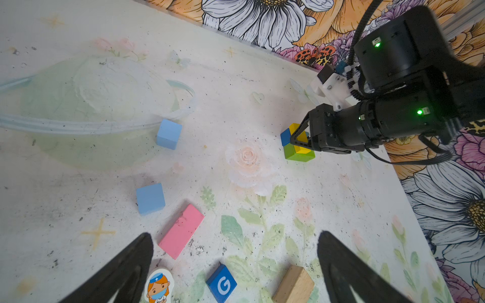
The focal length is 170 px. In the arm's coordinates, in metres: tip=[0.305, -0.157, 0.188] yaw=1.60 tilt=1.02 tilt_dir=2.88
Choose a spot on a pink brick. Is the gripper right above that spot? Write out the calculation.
Pink brick: at (180, 230)
Where the gripper would land: (183, 244)
Offset right in the picture ≈ -0.006 m
Offset up in the picture ≈ 0.016 m
Picture right, in the arm's axes = (cos(yaw), sin(yaw)) = (cos(1.60), sin(1.60)) = (-0.029, 1.000)
Picture up, in the arm's axes = (-sin(yaw), cos(yaw)) = (-1.000, -0.029)
Move = offset right · picture right + offset up · picture up = -0.006 · (-0.029, 1.000) + 0.016 · (-1.000, -0.029) = (-0.016, -0.006) m
Goal = tip + move = (0.305, -0.157) + (-0.016, -0.006) = (0.289, -0.163) m
Distance to move = √((-0.016)² + (-0.006)²) = 0.017 m
Lined up (within 0.02 m)? 0.017 < 0.02, so yes
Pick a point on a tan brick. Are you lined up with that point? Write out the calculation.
Tan brick: at (293, 286)
Where the gripper would land: (183, 244)
Offset right in the picture ≈ 0.163 m
Offset up in the picture ≈ -0.052 m
Picture right, in the arm's axes = (cos(yaw), sin(yaw)) = (cos(1.60), sin(1.60)) = (-0.029, 1.000)
Picture up, in the arm's axes = (-sin(yaw), cos(yaw)) = (-1.000, -0.029)
Move = offset right · picture right + offset up · picture up = 0.163 · (-0.029, 1.000) + (-0.052) · (-1.000, -0.029) = (0.047, 0.165) m
Goal = tip + move = (0.305, -0.157) + (0.047, 0.165) = (0.352, 0.008) m
Distance to move = √(0.047² + 0.165²) = 0.172 m
Lined up (within 0.02 m)? 0.172 ≥ 0.02, so no
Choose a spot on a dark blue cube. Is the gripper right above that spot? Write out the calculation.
Dark blue cube: at (285, 137)
Where the gripper would land: (183, 244)
Offset right in the picture ≈ 0.198 m
Offset up in the picture ≈ 0.198 m
Picture right, in the arm's axes = (cos(yaw), sin(yaw)) = (cos(1.60), sin(1.60)) = (-0.029, 1.000)
Picture up, in the arm's axes = (-sin(yaw), cos(yaw)) = (-1.000, -0.029)
Move = offset right · picture right + offset up · picture up = 0.198 · (-0.029, 1.000) + 0.198 · (-1.000, -0.029) = (-0.204, 0.192) m
Goal = tip + move = (0.305, -0.157) + (-0.204, 0.192) = (0.101, 0.035) m
Distance to move = √((-0.204)² + 0.192²) = 0.280 m
Lined up (within 0.02 m)? 0.280 ≥ 0.02, so no
